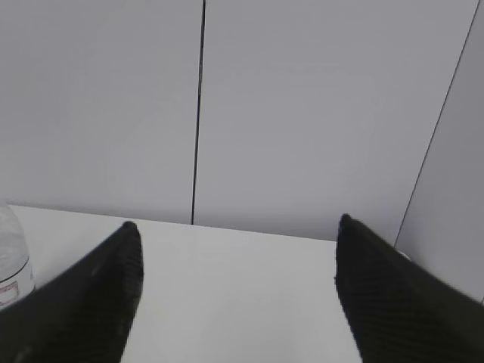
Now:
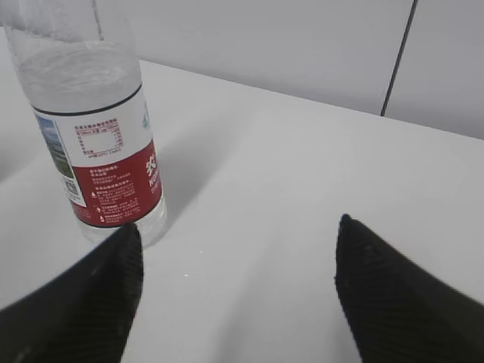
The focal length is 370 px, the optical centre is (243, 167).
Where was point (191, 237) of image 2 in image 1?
hidden
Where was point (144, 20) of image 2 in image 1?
[2, 171]
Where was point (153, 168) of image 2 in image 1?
hidden
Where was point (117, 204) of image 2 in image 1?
hidden
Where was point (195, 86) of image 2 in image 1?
[53, 219]
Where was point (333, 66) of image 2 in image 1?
[158, 194]
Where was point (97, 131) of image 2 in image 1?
[5, 291]
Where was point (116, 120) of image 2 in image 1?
[16, 281]
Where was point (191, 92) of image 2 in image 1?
[50, 225]
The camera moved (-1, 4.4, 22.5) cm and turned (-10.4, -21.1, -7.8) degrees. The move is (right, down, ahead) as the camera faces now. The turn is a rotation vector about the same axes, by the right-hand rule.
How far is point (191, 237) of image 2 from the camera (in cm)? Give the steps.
Same point in image 1: hidden, so can't triangulate
Depth by eye ≈ 29.4 cm
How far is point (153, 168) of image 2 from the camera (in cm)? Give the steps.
Same point in image 1: hidden, so can't triangulate
Depth by eye ≈ 25.8 cm
